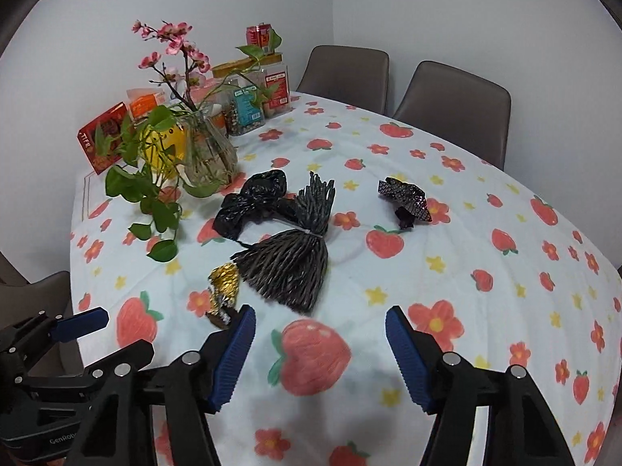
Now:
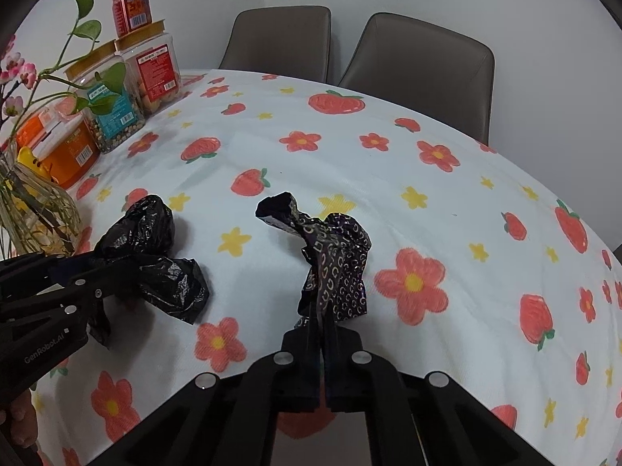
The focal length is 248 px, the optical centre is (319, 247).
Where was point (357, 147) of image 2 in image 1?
[408, 155]
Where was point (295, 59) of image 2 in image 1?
[360, 92]
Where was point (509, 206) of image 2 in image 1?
[493, 191]
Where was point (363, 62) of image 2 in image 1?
[412, 100]
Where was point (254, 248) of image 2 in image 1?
[361, 189]
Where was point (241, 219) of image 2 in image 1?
[353, 178]
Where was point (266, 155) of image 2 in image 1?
[361, 153]
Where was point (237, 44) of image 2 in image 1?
[313, 73]
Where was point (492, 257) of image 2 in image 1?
[476, 209]
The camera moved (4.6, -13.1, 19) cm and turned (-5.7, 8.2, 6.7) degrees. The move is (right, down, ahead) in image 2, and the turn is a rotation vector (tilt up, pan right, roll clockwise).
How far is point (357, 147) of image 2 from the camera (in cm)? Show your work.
Match in image 1: (408, 155)
Lens distortion: too large to triangulate
Estimated depth ≈ 24.1 cm
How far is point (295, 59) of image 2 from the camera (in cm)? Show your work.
Match in image 1: (360, 92)
Lens distortion: too large to triangulate
Estimated depth ≈ 62.1 cm
